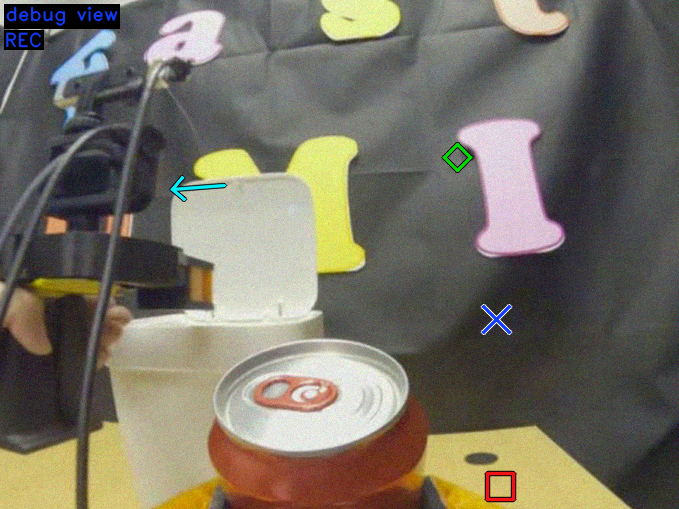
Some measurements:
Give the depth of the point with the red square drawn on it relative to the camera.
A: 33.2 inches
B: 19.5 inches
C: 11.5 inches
B: 19.5 inches

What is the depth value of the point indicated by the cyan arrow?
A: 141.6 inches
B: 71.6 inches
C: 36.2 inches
C: 36.2 inches

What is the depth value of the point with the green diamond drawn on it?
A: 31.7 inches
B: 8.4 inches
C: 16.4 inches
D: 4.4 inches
A: 31.7 inches

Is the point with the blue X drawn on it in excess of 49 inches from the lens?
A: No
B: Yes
A: No

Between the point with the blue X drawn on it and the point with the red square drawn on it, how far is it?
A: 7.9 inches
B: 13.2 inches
B: 13.2 inches

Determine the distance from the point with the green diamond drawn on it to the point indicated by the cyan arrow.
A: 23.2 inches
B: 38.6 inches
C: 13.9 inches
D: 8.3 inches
A: 23.2 inches

